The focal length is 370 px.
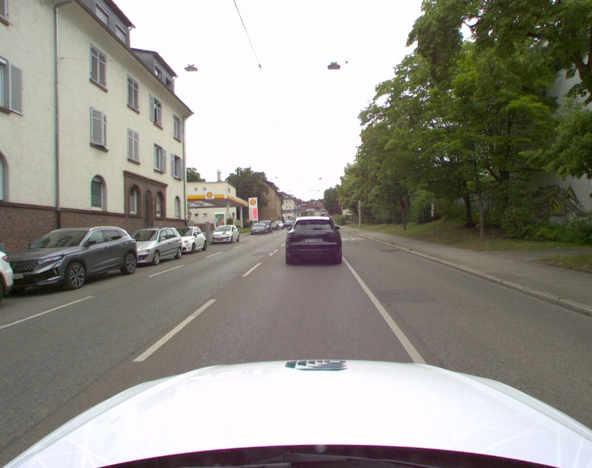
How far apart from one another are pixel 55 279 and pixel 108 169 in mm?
11676

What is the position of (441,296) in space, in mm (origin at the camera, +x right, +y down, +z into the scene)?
(2874, 1198, 7236)

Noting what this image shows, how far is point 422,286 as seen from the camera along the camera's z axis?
834cm

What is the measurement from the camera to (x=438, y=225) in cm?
2766

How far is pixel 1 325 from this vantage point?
6.38m

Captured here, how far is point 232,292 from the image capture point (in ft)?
26.6

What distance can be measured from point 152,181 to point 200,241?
5.92 m

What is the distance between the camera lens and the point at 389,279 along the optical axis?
371 inches

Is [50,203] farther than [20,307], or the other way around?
[50,203]

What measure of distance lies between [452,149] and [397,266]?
7.12m

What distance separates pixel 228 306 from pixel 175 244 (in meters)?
11.3

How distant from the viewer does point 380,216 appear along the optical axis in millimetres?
51768

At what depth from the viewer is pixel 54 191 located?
1547cm

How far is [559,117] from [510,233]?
6914mm

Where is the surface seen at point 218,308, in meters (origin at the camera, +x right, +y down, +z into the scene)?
(-1.33, 1.27, 6.57)

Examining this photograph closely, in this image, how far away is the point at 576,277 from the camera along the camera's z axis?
26.0 ft

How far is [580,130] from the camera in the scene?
1033 cm

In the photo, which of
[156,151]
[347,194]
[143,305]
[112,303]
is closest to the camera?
[143,305]

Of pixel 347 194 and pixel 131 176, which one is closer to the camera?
pixel 131 176

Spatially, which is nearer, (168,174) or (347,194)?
(168,174)

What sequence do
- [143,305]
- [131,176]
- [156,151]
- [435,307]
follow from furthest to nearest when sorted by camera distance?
[156,151] > [131,176] > [143,305] > [435,307]

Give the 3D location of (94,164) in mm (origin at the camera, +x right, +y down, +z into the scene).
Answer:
(-9690, -3348, 18270)

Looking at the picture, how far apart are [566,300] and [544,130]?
1485 centimetres
